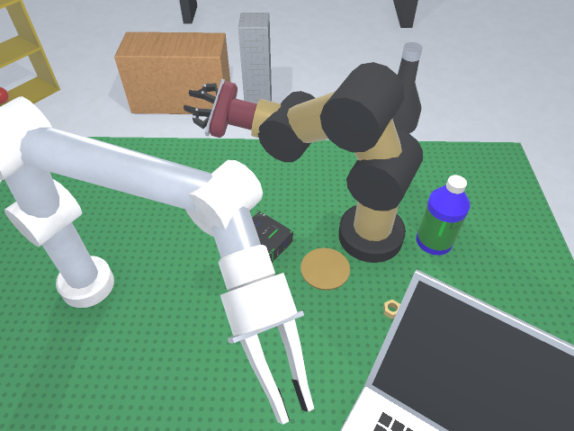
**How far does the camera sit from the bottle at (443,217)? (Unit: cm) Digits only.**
78.6

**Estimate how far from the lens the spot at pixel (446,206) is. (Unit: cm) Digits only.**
77.8

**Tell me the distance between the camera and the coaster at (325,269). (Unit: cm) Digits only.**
83.8

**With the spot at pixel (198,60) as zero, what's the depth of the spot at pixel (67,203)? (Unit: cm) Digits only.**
-137.7

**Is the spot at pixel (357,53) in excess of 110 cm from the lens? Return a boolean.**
true

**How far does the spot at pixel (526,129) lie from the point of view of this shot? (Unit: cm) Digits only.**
218.9

